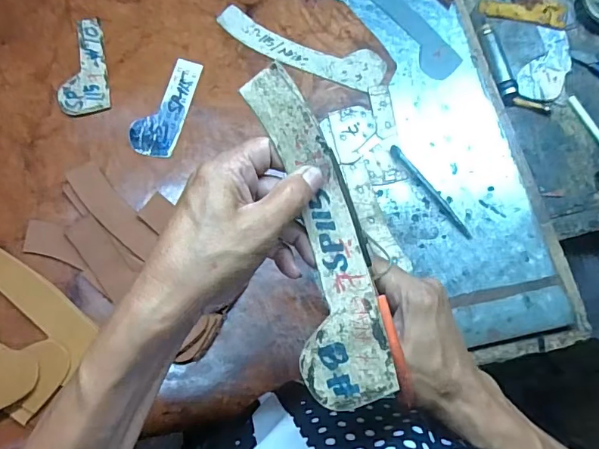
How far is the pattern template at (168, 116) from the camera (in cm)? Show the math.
Edge pixels: (183, 59), (145, 155)
Real size ≈ 11.8 cm
Apparent size = √((183 − 145)² + (155 − 59)²) = 103 px
Focal length ≈ 470 px
Depth = focal length × real size / apparent size = 470 × 11.8 / 103 = 53.8 cm
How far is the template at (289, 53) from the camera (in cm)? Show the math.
Edge pixels: (217, 21), (384, 77)
Real size ≈ 21.5 cm
Apparent size = √((384 − 217)² + (77 − 21)²) = 176 px
Depth = focal length × real size / apparent size = 470 × 21.5 / 176 = 57.4 cm
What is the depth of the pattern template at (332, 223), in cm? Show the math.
Edge pixels: (271, 63), (364, 406)
Real size ≈ 21.9 cm
Apparent size = √((364 − 271)² + (406 − 63)²) = 355 px
Depth = focal length × real size / apparent size = 470 × 21.9 / 355 = 29.0 cm
